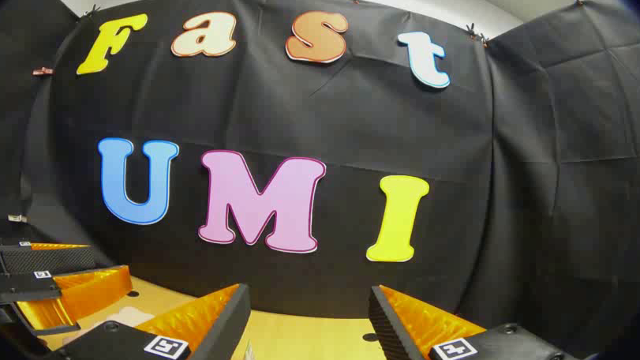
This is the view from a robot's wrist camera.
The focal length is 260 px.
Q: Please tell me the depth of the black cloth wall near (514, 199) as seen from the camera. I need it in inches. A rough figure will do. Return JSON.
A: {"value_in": 28}
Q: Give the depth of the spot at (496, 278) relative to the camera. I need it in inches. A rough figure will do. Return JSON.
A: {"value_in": 27}
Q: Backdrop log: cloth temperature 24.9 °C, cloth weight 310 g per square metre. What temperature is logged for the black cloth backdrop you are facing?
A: 24.9 °C
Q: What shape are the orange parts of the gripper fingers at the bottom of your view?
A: They are roughly triangular, tapering to a point.
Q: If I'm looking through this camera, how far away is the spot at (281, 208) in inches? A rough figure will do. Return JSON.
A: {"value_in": 28}
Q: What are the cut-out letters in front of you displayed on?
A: A black cloth backdrop
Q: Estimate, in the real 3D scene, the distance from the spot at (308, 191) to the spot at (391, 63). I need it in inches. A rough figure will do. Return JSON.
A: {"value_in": 22}
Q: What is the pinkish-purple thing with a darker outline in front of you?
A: It is a cut-out letter M.
